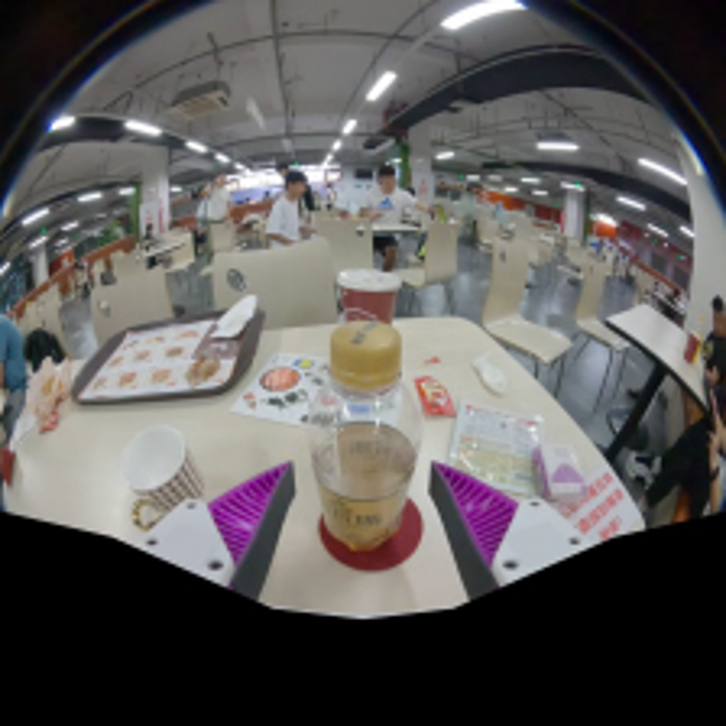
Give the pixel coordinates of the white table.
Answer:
(98, 487)

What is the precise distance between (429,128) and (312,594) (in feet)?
23.419

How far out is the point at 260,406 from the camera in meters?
0.343

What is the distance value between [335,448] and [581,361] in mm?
2746

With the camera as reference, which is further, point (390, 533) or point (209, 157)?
point (209, 157)

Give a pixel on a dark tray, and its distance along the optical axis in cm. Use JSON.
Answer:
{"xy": [163, 358], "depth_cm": 42.2}

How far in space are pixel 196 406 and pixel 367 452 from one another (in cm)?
31.8

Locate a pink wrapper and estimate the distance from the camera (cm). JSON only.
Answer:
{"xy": [559, 468], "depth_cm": 22.9}

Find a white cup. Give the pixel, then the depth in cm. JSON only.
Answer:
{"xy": [157, 474], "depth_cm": 21.6}

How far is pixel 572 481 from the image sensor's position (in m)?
0.210

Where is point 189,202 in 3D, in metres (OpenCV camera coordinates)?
(-4.404, -3.993, 5.208)

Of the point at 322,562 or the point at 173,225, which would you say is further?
the point at 173,225

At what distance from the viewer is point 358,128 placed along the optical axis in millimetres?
5141

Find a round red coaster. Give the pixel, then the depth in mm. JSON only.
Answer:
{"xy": [371, 559], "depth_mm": 186}

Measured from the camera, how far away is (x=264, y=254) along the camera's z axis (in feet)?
2.276

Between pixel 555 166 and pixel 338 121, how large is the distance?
17.546 ft

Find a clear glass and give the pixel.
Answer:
(364, 465)

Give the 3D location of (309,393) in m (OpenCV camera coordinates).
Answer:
(-0.073, 0.043, 0.367)

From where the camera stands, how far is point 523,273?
4.280 feet

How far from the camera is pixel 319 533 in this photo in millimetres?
207

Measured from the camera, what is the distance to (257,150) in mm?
5428

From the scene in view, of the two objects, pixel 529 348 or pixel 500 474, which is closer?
pixel 500 474

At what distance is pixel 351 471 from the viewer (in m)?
0.122
